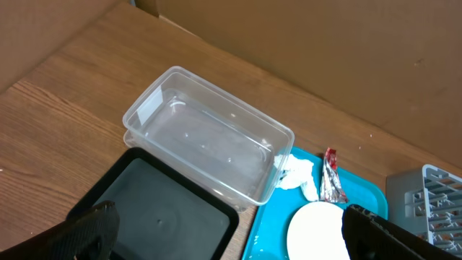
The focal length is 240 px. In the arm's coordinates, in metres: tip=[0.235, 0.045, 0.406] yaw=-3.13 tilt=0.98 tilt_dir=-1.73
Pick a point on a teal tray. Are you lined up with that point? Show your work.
Teal tray: at (265, 248)
Going straight down, the gripper lands at: (177, 249)
Offset right in the picture: about 0.178 m
Offset up in the picture: about 0.005 m
Picture right, in the arm's axes = (cos(yaw), sin(yaw)) = (cos(-3.13), sin(-3.13)) = (-1.000, -0.012)
Picture up, in the arm's axes = (-sin(yaw), cos(yaw)) = (0.012, -1.000)
Move = offset right * picture right + offset up * picture up = 0.178 * (-1.000, -0.012) + 0.005 * (0.012, -1.000) = (-0.178, -0.007) m
Goal = tip + move = (0.235, 0.045) + (-0.178, -0.007) = (0.057, 0.038) m
Distance to move = sqrt((-0.178)^2 + (-0.007)^2) = 0.178 m
Lined up (within 0.02 m)? 0.178 >= 0.02, so no
